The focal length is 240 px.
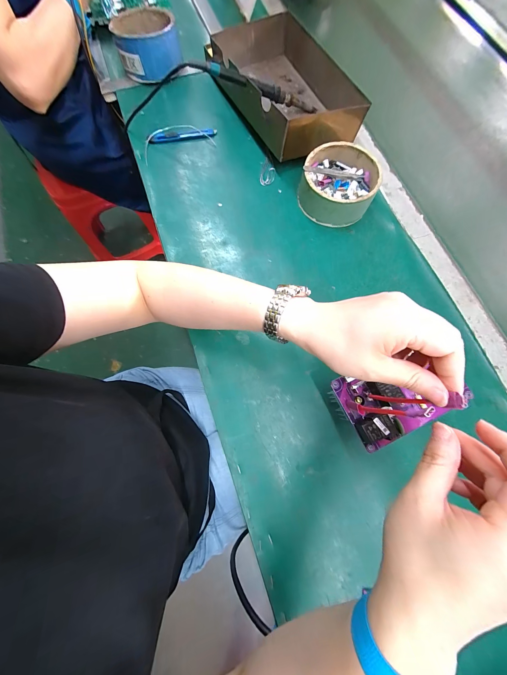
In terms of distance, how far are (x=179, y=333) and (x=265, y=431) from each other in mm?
876

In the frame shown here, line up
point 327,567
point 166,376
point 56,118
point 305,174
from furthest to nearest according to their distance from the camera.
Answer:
point 56,118
point 166,376
point 305,174
point 327,567

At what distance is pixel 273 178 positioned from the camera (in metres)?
0.425

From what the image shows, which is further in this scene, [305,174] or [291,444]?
[305,174]

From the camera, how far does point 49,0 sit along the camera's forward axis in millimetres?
438

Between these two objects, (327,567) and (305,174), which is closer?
(327,567)

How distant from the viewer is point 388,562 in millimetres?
155

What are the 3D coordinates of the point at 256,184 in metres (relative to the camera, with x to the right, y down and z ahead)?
(0.005, -0.275, 0.424)

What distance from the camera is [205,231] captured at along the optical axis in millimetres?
391

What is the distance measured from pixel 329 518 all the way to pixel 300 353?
209mm

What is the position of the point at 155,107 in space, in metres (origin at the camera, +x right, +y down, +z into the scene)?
(-0.200, -0.470, 0.479)

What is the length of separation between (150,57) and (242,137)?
270 millimetres

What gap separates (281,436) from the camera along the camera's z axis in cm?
30.5

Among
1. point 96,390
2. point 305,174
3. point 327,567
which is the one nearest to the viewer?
point 96,390

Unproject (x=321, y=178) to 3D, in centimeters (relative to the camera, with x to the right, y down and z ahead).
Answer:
(11.3, -26.3, 38.9)

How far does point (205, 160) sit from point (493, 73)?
64.7cm

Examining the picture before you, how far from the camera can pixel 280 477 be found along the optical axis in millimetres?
295

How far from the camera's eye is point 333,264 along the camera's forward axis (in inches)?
15.36

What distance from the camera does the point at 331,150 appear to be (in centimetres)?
38.5

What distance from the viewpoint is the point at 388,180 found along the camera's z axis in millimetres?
419

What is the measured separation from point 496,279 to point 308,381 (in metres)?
0.399

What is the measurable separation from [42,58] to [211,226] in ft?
1.491
